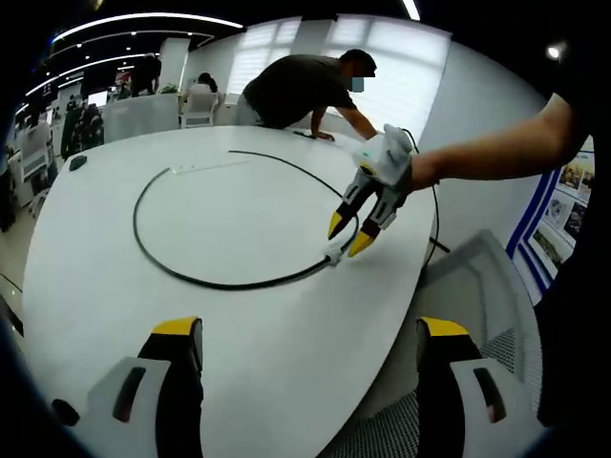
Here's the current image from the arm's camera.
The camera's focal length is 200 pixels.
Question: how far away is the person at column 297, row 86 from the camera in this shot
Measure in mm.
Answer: about 957 mm

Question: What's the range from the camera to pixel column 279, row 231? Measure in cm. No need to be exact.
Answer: about 36 cm

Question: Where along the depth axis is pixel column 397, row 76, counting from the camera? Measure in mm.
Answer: about 1792 mm

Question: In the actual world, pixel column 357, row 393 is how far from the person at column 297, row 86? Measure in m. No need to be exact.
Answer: about 1.30 m

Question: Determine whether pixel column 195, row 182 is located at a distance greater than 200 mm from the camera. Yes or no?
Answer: yes

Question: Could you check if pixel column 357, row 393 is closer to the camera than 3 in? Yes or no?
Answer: no

